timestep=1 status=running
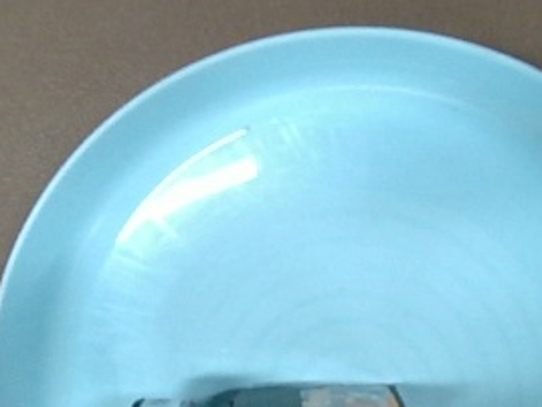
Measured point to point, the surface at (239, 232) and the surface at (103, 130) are 41 millimetres apart.
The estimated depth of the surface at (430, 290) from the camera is 196 millimetres.
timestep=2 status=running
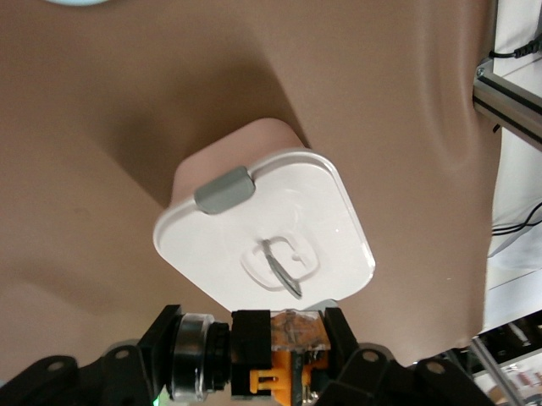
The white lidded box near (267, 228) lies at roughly 408 millimetres from the camera.
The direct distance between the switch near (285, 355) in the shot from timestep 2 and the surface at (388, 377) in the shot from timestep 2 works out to 38 millimetres.
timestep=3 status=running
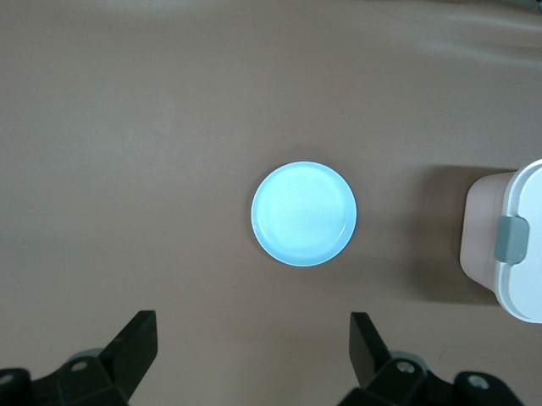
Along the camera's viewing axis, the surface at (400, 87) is 585 millimetres out.
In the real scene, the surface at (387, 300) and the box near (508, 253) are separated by 226 millimetres, point to point.
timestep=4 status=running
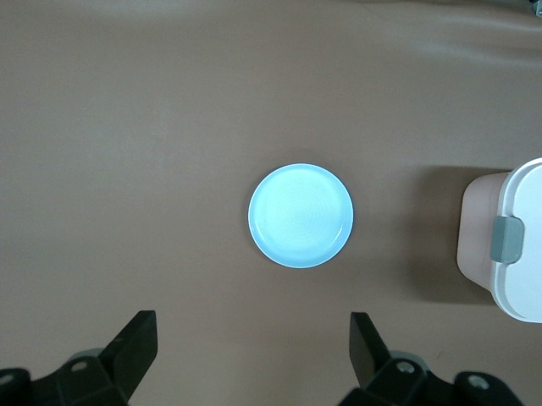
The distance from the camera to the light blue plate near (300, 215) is 595 millimetres.
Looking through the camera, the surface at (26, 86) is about 566 millimetres away.
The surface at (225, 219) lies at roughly 596 millimetres from the camera.
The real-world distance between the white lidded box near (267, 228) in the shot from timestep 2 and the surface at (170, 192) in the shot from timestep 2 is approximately 203 millimetres.
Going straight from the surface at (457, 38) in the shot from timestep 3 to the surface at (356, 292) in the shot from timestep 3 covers 493 millimetres.
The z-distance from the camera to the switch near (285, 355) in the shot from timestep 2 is 125 millimetres.
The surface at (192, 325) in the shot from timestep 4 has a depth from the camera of 608 millimetres.
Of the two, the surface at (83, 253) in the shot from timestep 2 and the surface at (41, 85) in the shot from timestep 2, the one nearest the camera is the surface at (41, 85) in the shot from timestep 2.
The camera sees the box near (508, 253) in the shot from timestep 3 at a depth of 453 millimetres.
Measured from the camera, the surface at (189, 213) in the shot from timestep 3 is 590 millimetres away.
